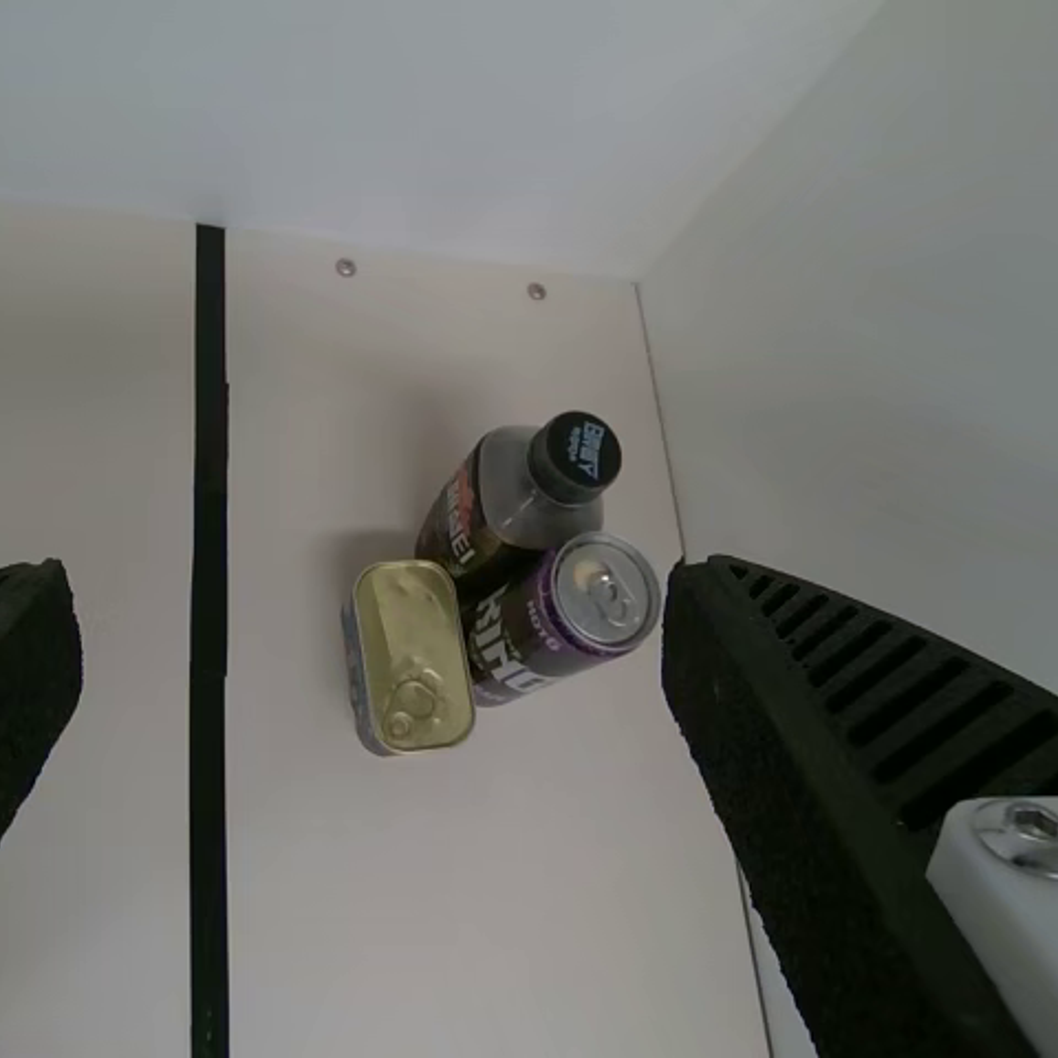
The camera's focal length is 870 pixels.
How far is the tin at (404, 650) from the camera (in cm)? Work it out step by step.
Real size ≈ 9.8 cm
Endpoints: (392, 563), (419, 751)
Apparent size = √((419 - 392)² + (751 - 563)²) = 190 px
Distance from the camera = focal length · real size / apparent size = 870 · 9.8 / 190 = 44.9 cm
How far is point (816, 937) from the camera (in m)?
0.07
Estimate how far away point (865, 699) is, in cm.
8.2
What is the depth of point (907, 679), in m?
0.08
